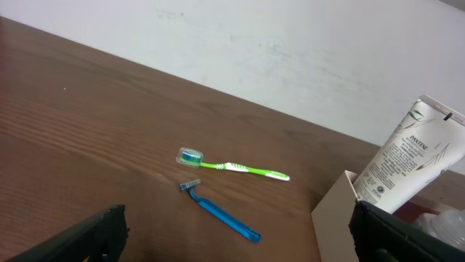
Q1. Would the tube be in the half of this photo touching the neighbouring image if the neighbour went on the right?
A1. yes

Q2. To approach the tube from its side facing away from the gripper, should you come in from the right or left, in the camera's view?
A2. right

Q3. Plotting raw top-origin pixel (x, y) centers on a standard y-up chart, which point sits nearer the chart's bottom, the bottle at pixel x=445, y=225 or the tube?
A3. the tube

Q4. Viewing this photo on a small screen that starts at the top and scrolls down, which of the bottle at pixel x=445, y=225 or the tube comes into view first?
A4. the tube

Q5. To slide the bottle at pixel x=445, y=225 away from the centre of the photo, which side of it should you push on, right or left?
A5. left

